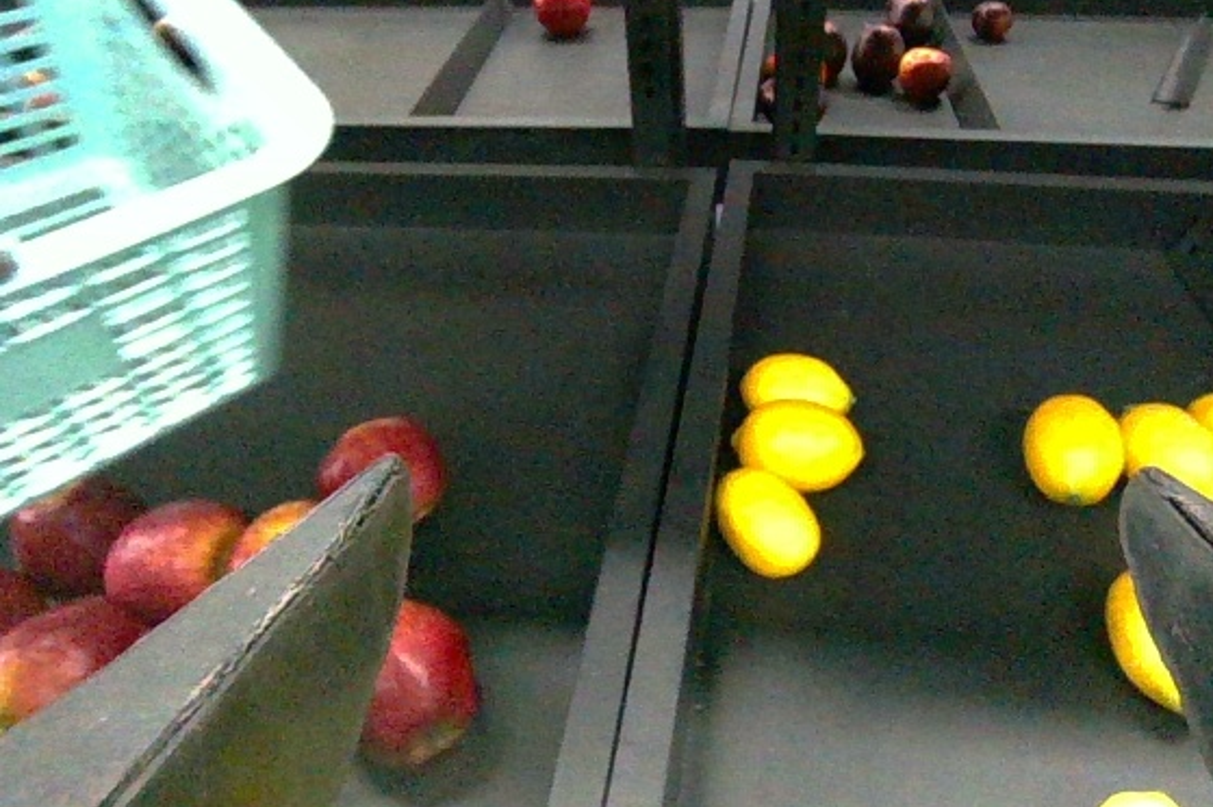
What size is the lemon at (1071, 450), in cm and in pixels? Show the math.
Real size ≈ 6.6 cm
Opposite edges: (1025, 450), (1122, 450)
Apparent size = 1122 - 1025 = 97 px
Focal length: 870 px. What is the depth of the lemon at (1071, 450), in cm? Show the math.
Distance = focal length · real size / apparent size = 870 · 6.6 / 97 = 59.2 cm
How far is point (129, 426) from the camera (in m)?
0.417
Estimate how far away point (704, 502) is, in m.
0.546
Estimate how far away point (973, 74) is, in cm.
116.5
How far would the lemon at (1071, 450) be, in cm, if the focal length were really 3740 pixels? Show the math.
Distance = focal length · real size / apparent size = 3740 · 6.6 / 97 = 254.5 cm
